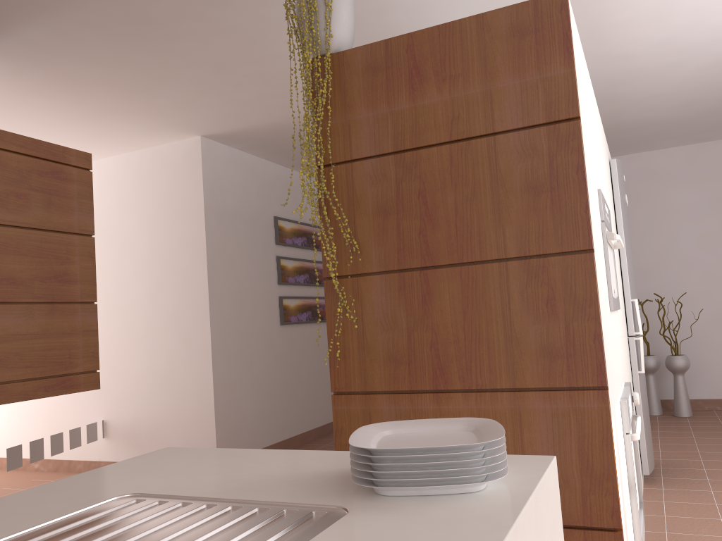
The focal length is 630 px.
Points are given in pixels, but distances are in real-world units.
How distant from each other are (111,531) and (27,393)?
7.45 ft

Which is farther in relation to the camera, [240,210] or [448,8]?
[240,210]

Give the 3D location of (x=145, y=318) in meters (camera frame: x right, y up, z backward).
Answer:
(-1.64, -0.36, -4.77)

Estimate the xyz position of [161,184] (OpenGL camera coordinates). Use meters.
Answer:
(-1.52, 0.66, -4.77)

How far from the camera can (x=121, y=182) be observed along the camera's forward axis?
494 cm

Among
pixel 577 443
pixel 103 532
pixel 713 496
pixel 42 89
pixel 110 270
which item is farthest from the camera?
pixel 110 270

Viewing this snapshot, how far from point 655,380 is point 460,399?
14.8ft

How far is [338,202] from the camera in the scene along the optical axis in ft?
7.19

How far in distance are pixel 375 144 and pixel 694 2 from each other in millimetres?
2067

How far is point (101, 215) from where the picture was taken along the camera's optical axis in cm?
501

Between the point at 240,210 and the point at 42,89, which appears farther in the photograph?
the point at 240,210

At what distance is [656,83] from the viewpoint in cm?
421

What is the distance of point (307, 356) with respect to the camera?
5745 millimetres

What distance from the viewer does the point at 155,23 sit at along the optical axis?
2.93 m

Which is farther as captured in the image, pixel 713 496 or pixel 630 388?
pixel 713 496

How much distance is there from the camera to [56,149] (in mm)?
3016

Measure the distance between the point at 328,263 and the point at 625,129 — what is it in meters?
4.05

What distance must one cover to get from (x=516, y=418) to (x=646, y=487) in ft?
6.96

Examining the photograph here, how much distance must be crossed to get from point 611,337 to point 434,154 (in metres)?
0.90

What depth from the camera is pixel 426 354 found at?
2033mm

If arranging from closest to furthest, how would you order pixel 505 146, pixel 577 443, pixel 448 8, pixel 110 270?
pixel 577 443
pixel 505 146
pixel 448 8
pixel 110 270

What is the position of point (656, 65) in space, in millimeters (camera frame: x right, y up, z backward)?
(1843, 1277, -3897)

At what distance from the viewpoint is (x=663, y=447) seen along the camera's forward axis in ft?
14.5
